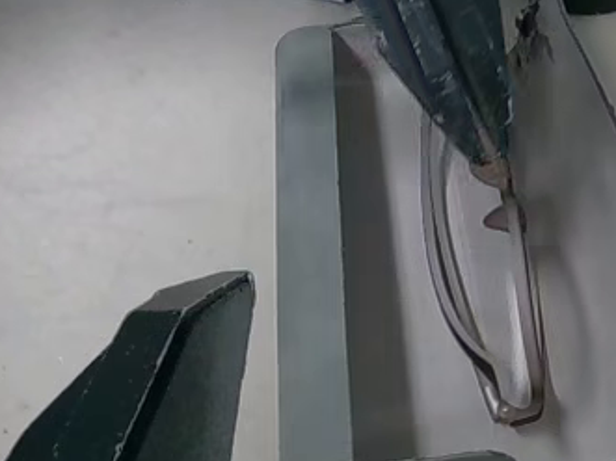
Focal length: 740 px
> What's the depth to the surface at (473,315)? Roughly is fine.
Somewhere near 20 cm.
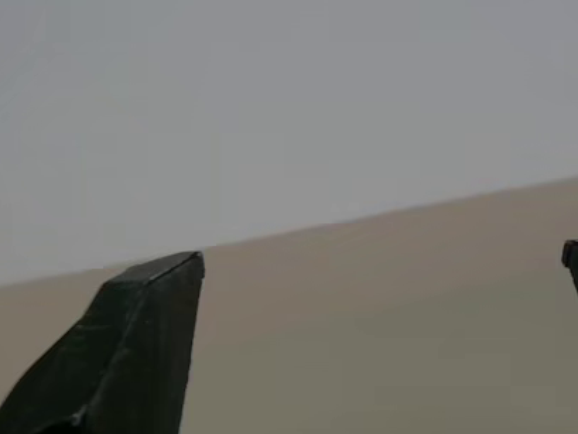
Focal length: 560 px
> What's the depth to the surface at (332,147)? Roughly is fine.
Somewhere near 57 cm.
